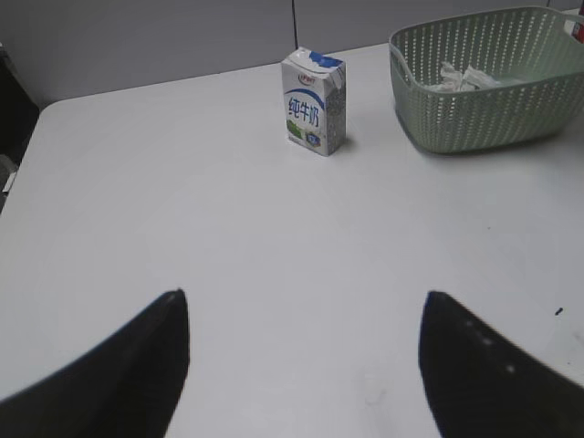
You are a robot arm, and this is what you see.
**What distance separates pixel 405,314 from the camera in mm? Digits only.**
378

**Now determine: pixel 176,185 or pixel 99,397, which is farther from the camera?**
pixel 176,185

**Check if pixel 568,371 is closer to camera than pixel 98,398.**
no

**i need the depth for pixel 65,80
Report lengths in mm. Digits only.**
647

